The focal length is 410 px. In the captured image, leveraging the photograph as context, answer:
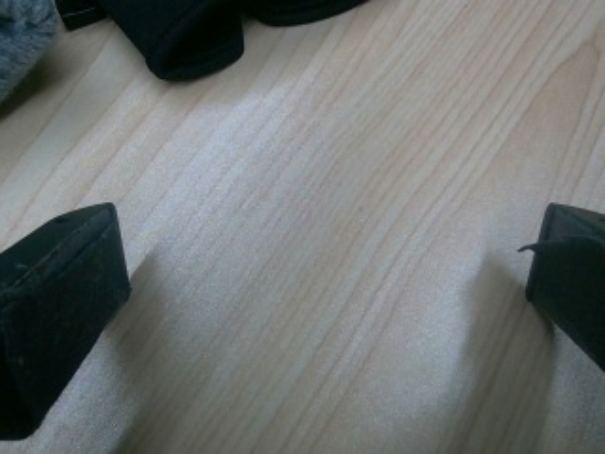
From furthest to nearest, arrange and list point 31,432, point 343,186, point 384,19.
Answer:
point 384,19
point 343,186
point 31,432

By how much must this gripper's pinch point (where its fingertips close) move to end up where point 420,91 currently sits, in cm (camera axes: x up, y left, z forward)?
(4.1, -2.5, 0.6)

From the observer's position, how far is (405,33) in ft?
0.414

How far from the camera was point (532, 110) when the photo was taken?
0.116m

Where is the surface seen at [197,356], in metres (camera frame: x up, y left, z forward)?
(-0.028, 0.023, 0.090)

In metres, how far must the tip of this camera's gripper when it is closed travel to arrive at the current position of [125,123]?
0.065

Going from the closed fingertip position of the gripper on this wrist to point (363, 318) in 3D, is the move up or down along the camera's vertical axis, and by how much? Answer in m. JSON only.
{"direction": "down", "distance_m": 0.019}

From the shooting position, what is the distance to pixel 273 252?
0.324ft

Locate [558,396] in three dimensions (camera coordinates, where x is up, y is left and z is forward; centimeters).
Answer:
(-3.6, -5.5, 8.8)

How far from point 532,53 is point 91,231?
0.130 m

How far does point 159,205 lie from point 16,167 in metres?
0.041

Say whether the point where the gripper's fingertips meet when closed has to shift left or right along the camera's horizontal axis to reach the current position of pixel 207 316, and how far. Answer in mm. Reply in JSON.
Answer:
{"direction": "left", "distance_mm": 31}

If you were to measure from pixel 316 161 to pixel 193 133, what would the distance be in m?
0.034

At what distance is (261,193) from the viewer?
105mm

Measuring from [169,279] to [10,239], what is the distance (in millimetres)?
42

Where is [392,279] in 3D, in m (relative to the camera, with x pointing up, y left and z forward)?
(-0.012, -0.021, 0.097)

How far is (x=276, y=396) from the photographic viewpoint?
0.285ft

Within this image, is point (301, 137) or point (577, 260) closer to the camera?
point (577, 260)

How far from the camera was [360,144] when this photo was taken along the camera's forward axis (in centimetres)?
11.0

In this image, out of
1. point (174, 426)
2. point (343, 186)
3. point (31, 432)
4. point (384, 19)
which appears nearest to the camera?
point (31, 432)

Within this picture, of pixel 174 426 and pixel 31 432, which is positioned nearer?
pixel 31 432

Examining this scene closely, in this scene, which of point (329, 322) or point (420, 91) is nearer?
point (329, 322)

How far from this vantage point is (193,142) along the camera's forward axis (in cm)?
11.0

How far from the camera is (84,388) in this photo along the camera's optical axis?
87 mm

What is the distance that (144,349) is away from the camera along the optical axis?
9.0 centimetres

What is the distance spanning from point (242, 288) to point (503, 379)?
0.061 meters

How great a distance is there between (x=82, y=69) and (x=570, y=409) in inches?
5.98
